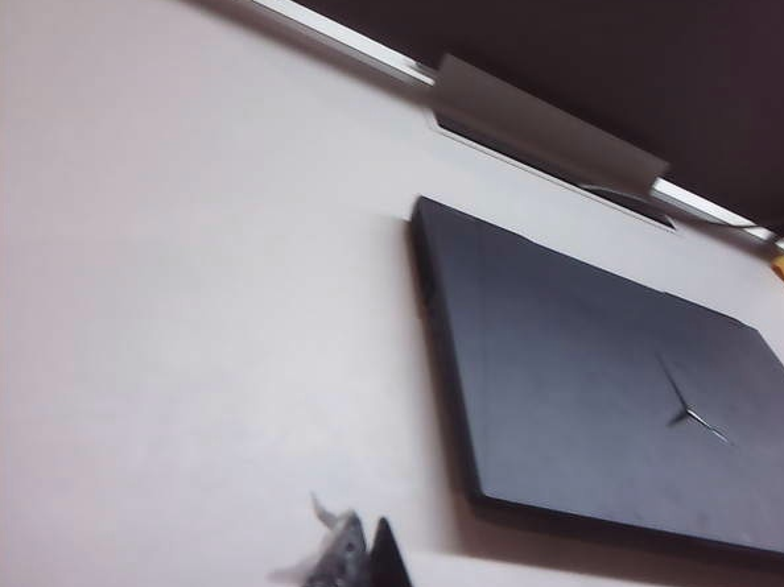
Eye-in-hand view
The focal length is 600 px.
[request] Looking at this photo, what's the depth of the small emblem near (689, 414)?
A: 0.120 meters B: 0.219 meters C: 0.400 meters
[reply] C
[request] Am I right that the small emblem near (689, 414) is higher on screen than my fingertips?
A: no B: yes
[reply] B
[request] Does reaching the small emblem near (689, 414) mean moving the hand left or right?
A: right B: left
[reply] A
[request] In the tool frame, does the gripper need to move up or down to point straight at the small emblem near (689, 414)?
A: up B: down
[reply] B
